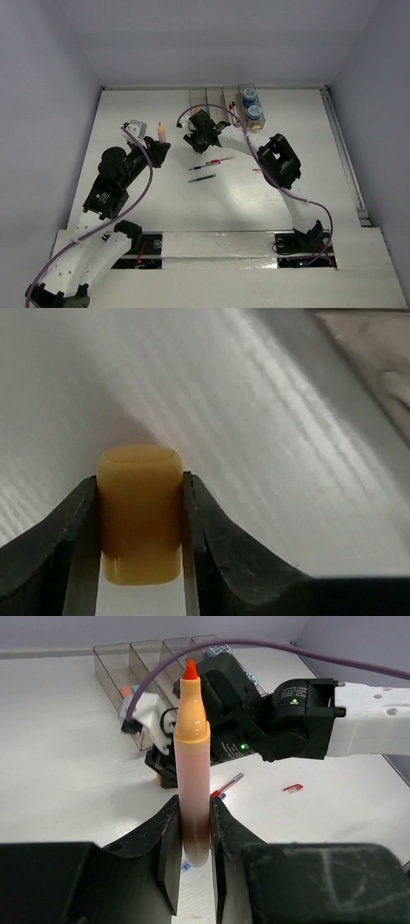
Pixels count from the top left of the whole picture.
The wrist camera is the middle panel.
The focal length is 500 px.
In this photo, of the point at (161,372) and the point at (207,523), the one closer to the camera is the point at (207,523).
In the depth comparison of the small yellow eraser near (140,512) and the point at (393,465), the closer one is the small yellow eraser near (140,512).
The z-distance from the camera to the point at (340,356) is 0.155 m.
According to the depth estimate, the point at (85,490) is 0.126 m from the camera.
